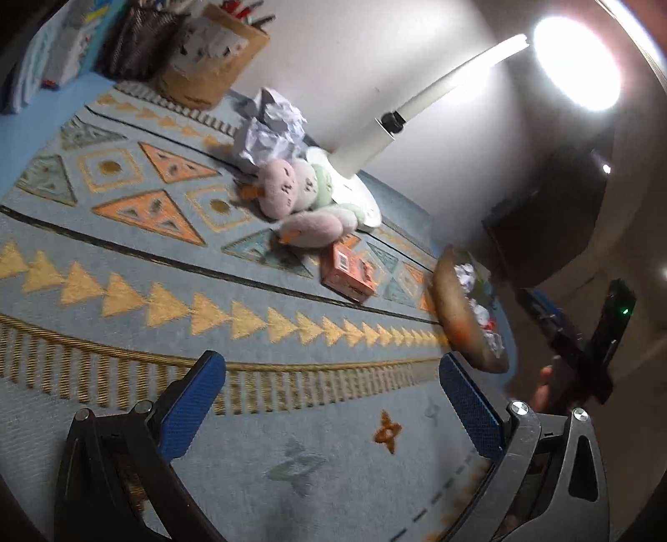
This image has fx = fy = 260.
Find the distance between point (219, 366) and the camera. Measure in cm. 10.0
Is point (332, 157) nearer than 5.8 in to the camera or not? nope
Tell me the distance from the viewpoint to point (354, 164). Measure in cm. 35.9
